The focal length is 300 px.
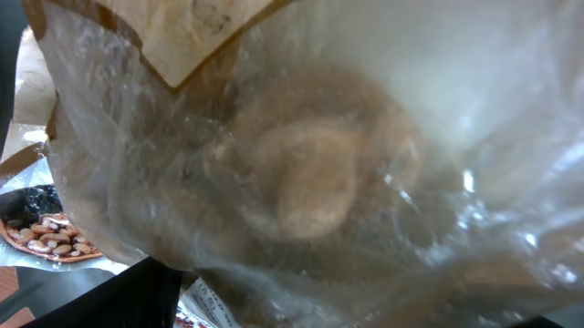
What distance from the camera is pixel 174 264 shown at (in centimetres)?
8.1

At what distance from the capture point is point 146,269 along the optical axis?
81 millimetres

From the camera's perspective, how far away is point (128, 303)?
0.237 ft

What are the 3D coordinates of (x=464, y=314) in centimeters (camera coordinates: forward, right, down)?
(7.2, 4.2, 3.7)

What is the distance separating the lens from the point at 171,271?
87mm

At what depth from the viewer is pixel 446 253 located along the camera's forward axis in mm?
86

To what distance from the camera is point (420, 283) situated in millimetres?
81

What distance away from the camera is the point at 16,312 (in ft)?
0.447

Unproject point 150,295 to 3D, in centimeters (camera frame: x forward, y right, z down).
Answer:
(8.2, -4.0, 3.6)

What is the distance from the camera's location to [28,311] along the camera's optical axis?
14.0cm

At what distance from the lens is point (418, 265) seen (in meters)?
0.083
